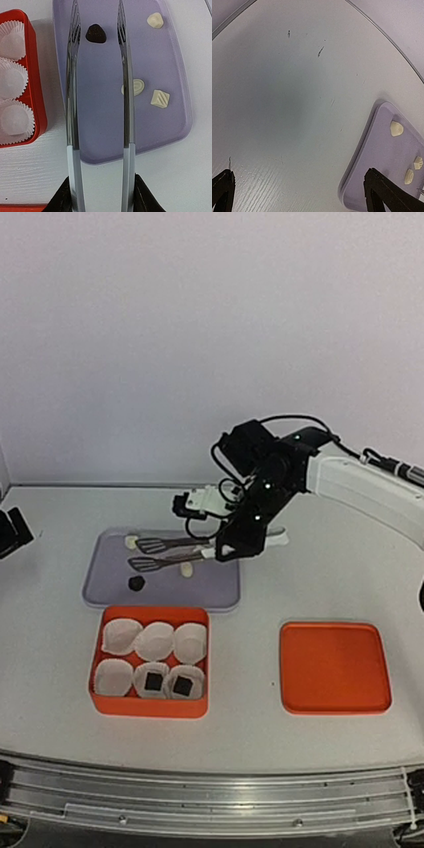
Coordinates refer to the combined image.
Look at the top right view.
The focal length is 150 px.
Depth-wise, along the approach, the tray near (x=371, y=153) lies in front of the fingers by 124 millimetres.
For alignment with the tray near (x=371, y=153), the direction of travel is right.
